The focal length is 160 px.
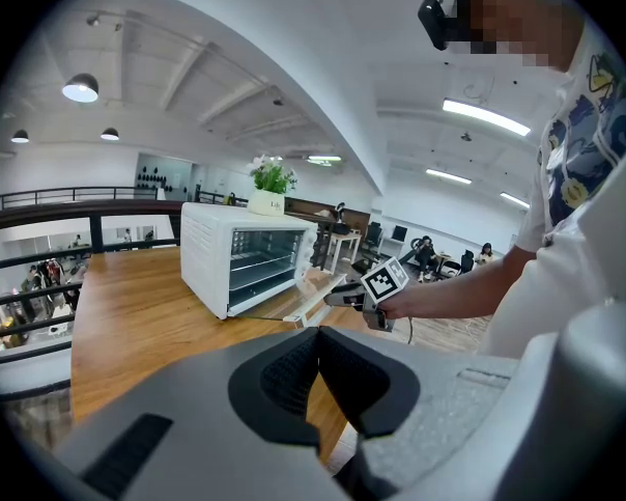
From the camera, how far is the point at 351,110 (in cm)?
180.4

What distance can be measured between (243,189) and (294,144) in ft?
8.437

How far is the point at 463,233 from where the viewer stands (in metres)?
3.892

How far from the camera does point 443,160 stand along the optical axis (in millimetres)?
3396

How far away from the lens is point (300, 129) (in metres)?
3.917

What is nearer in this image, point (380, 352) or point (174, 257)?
point (380, 352)

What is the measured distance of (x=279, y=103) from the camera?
2728mm

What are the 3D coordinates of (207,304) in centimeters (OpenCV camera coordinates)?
(-29.5, 15.2, 38.4)

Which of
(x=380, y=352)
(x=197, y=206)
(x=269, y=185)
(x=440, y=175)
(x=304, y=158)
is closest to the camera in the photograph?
(x=380, y=352)

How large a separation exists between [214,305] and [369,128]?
3617 mm

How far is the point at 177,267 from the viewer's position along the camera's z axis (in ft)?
1.777

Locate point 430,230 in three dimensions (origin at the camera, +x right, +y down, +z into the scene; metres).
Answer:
(3.894, -0.641, 4.401)

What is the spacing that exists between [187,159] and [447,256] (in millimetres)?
8907

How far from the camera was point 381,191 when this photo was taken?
460.7 cm

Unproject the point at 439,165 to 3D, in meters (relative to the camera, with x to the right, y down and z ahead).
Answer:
(4.004, -2.695, 3.712)

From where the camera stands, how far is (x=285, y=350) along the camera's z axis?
75mm

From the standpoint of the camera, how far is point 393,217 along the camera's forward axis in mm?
4889

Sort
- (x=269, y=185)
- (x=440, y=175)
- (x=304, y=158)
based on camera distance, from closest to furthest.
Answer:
1. (x=269, y=185)
2. (x=440, y=175)
3. (x=304, y=158)

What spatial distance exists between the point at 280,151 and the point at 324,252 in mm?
4718

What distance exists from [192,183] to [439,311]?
6897 millimetres

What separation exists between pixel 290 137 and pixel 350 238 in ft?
13.028

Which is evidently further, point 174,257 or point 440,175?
point 440,175

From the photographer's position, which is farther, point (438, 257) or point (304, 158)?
point (304, 158)
